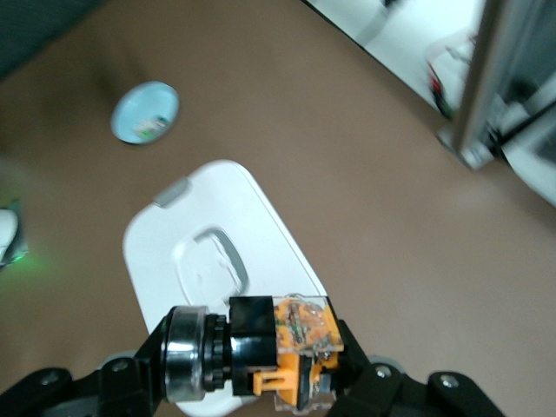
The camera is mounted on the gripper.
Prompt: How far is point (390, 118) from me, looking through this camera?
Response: 65.8 cm

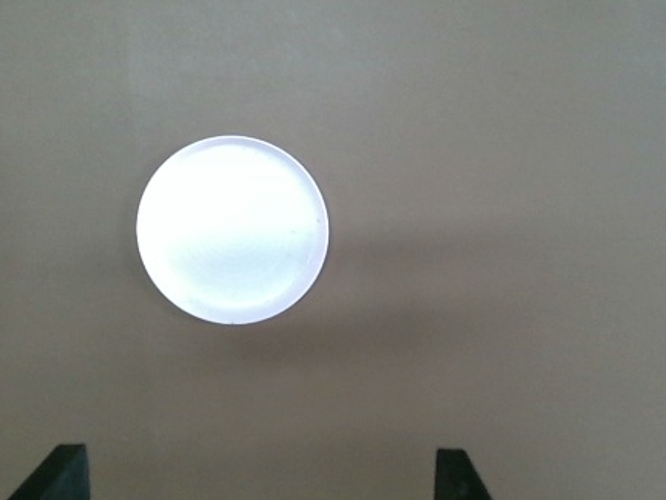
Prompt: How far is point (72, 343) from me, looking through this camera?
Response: 59.8 cm

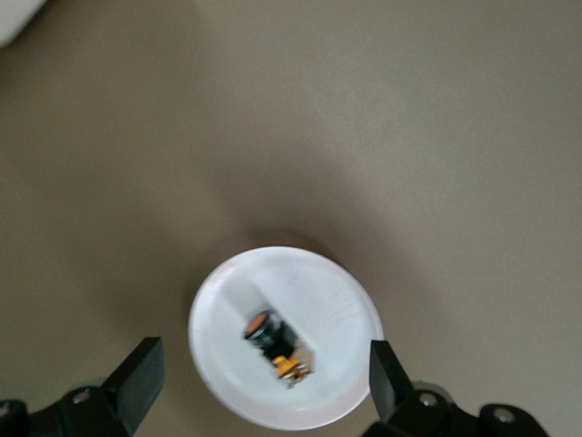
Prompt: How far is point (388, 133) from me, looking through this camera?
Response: 31.0 cm

